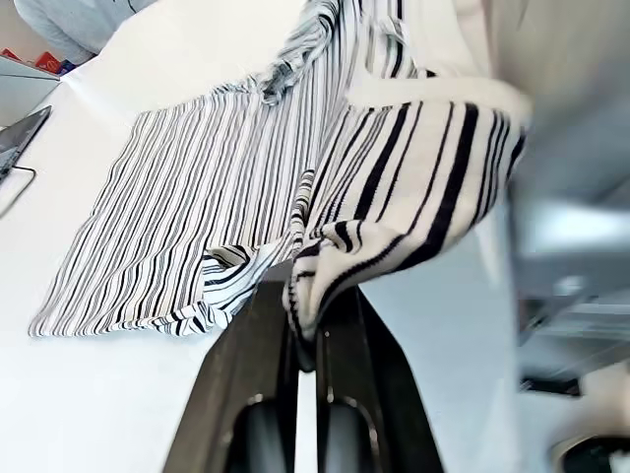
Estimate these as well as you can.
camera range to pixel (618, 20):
0.073 meters.
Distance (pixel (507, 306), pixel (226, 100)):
0.351 meters.
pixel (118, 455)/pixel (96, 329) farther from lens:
Pixel (96, 329).
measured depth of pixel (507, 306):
0.163 meters.
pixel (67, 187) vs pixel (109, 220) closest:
Pixel (109, 220).
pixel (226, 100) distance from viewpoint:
0.351 meters.
